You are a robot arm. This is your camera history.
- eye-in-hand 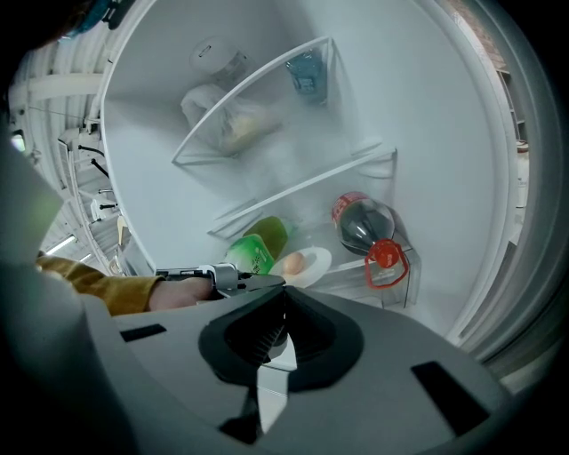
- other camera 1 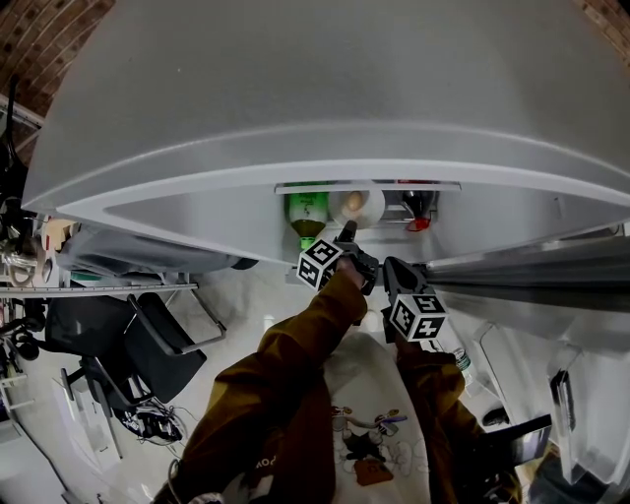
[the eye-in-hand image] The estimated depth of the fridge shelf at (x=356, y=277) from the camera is 23.4 cm.
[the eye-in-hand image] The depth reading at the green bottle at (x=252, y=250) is 29.5 cm.
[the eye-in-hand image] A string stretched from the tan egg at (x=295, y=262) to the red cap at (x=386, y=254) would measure 16.0 cm.
